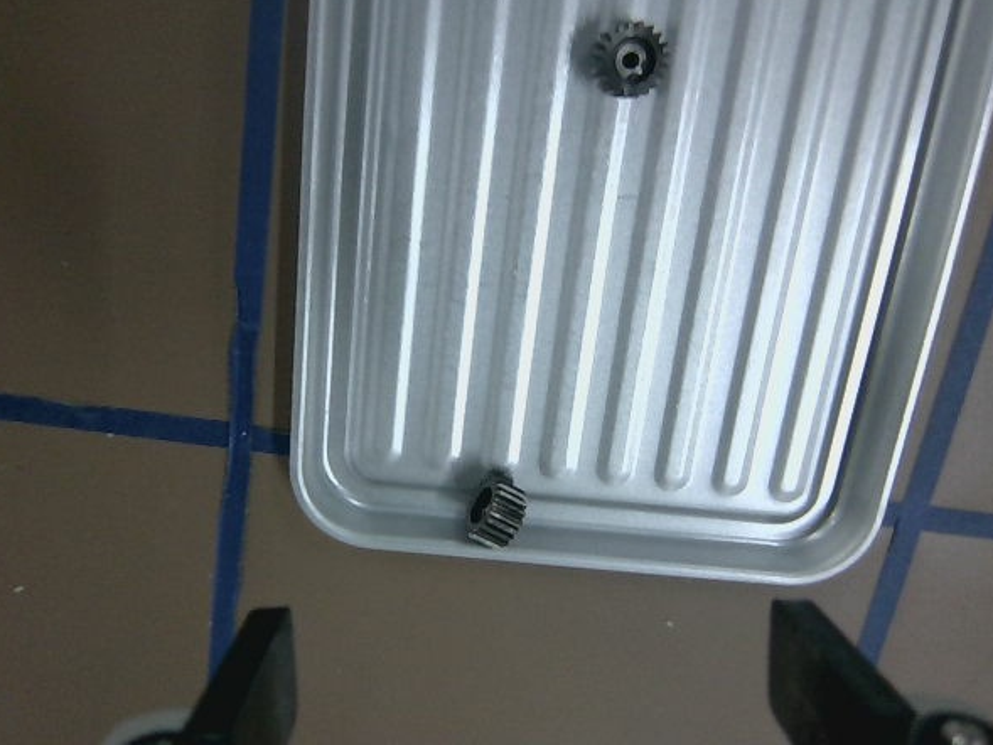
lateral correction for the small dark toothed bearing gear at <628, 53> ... Right.
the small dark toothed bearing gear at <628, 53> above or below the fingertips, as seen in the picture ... Above.
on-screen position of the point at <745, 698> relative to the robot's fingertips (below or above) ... Below.
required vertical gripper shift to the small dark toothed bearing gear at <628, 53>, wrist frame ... Up by 5 inches.
